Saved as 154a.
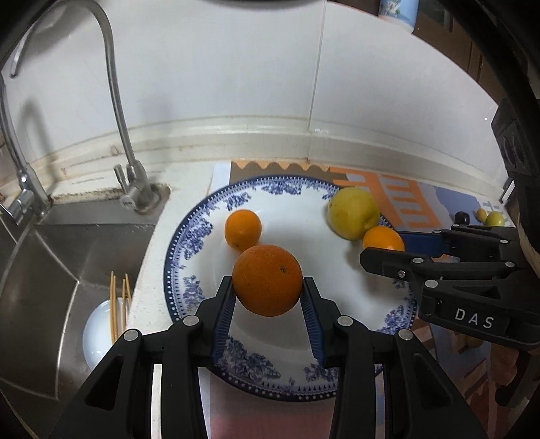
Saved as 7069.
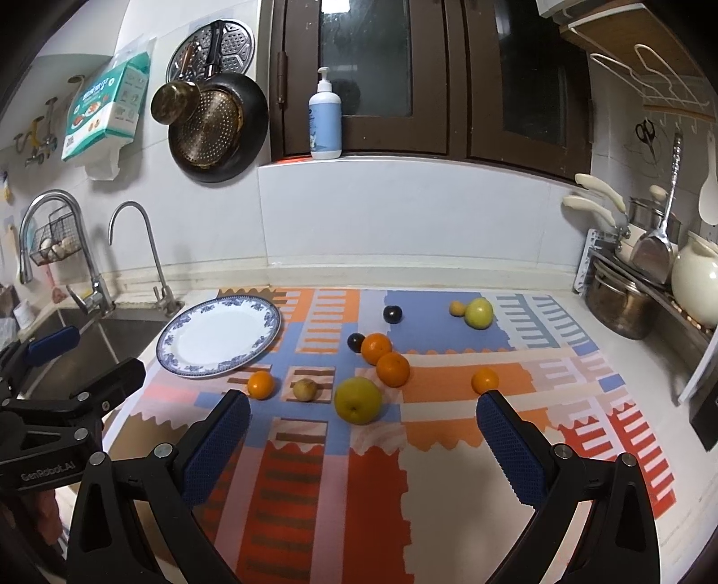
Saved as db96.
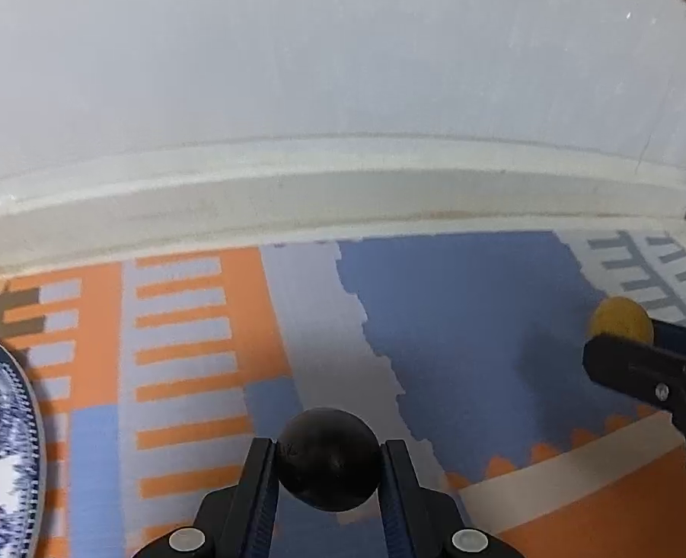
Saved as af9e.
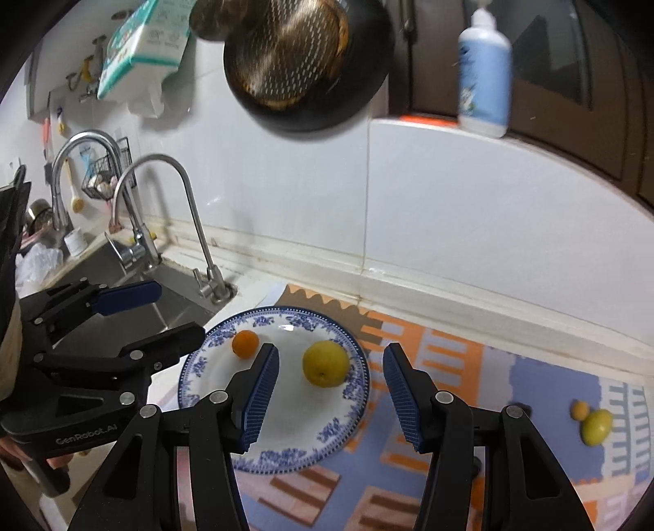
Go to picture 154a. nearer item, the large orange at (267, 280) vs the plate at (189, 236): The large orange
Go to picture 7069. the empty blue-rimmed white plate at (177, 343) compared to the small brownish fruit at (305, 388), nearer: The small brownish fruit
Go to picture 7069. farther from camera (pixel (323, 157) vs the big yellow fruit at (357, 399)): Pixel (323, 157)
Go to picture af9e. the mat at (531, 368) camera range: 25 centimetres
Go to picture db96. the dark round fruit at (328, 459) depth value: 10 centimetres
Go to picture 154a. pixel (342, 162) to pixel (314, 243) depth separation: 11 centimetres
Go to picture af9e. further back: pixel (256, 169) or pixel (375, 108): Pixel (256, 169)
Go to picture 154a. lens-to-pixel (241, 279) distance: 10 centimetres
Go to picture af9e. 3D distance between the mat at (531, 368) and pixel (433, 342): 16 centimetres
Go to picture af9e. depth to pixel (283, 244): 40 centimetres
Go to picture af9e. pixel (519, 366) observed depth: 25 centimetres
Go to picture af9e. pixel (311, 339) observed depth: 31 centimetres
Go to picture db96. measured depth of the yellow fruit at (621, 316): 16 centimetres
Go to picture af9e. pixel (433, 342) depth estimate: 30 centimetres
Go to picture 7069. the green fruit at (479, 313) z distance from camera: 41 centimetres
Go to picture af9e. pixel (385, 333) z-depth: 32 centimetres
